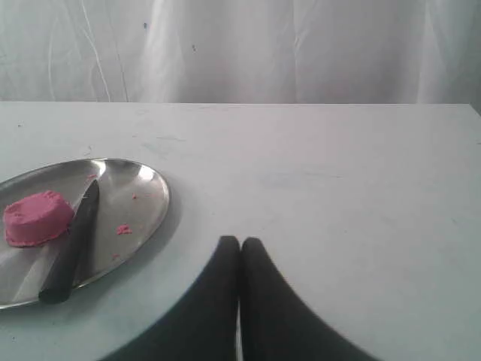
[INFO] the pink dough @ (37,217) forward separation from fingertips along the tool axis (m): 0.266
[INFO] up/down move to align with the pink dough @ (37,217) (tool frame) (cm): down 12.8
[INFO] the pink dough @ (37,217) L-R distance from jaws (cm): left 21.8
